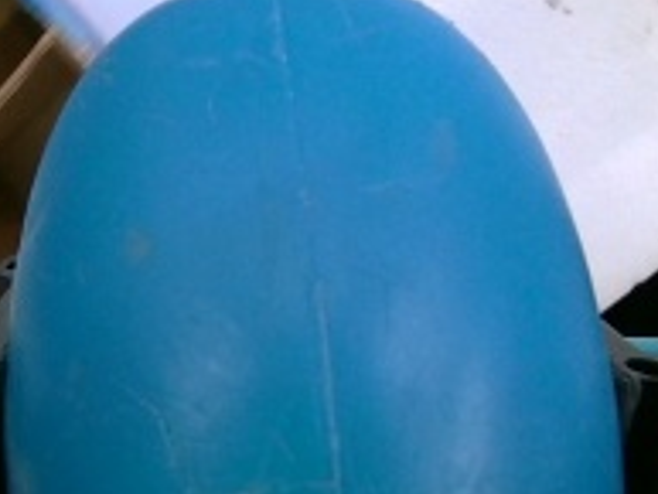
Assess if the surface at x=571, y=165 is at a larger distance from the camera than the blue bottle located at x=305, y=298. yes
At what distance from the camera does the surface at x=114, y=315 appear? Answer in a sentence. The distance between the camera and the surface at x=114, y=315 comes out to 68 millimeters.
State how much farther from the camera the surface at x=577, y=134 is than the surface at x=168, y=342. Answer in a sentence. The additional distance from the camera to the surface at x=577, y=134, beyond the surface at x=168, y=342, is 376 millimeters.
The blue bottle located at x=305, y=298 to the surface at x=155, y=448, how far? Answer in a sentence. The segment joining the blue bottle located at x=305, y=298 and the surface at x=155, y=448 has a length of 19 millimeters.
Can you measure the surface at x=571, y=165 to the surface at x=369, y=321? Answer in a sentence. Going straight from the surface at x=571, y=165 to the surface at x=369, y=321 covers 402 millimeters.
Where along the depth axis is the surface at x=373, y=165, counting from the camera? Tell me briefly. The surface at x=373, y=165 is at a depth of 75 millimeters.
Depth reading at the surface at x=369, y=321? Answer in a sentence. The camera sees the surface at x=369, y=321 at a depth of 68 millimeters.
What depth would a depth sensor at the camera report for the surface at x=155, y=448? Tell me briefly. The surface at x=155, y=448 sits 63 millimeters from the camera.
